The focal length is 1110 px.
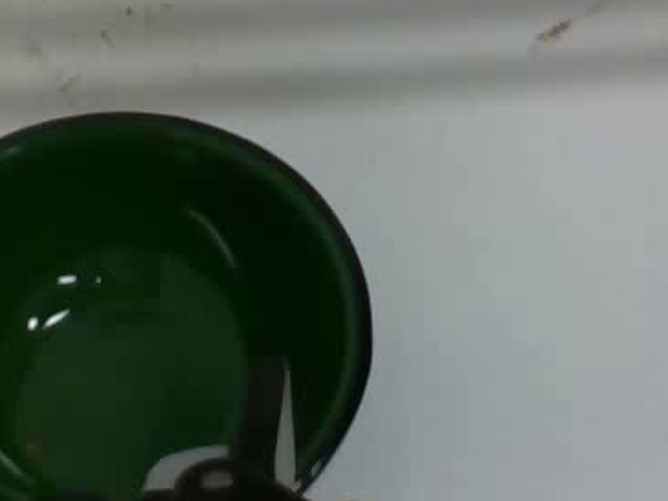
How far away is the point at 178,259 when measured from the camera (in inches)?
14.34

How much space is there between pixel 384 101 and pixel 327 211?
8.5 cm

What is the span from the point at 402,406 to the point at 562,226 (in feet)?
0.30

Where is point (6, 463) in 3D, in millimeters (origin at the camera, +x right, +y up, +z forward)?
(-98, -64, 338)

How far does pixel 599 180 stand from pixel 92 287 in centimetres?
18.8

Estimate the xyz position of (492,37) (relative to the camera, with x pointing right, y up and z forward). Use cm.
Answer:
(6.2, 8.3, 43.3)

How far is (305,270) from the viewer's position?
349 mm

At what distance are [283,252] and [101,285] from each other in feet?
0.20

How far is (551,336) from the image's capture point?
1.264 ft

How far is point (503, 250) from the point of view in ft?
1.30

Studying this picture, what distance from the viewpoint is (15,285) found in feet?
1.16

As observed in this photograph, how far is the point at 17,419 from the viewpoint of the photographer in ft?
1.13

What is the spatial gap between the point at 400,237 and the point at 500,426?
0.07 metres

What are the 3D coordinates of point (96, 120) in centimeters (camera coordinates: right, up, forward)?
(-7.3, 4.0, 34.4)

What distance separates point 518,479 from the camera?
363mm

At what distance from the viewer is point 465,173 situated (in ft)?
1.34

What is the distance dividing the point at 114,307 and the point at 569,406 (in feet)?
0.51

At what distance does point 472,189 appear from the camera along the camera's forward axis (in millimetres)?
405
